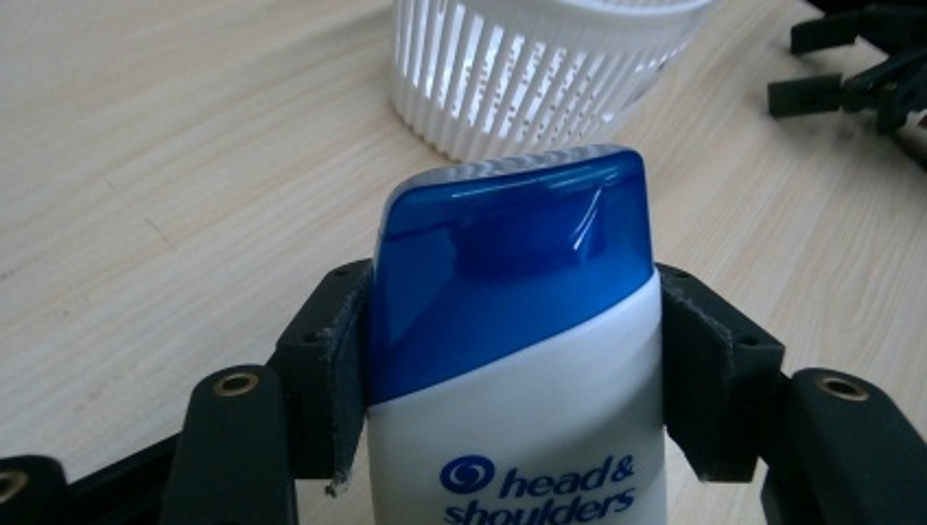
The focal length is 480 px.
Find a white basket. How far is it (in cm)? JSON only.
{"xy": [523, 73], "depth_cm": 18.3}
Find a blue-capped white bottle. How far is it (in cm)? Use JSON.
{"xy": [517, 399], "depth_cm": 7.6}
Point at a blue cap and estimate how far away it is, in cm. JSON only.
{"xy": [512, 250], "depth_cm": 7.4}
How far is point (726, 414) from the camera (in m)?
0.072
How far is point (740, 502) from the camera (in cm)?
19.4
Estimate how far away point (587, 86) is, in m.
0.188
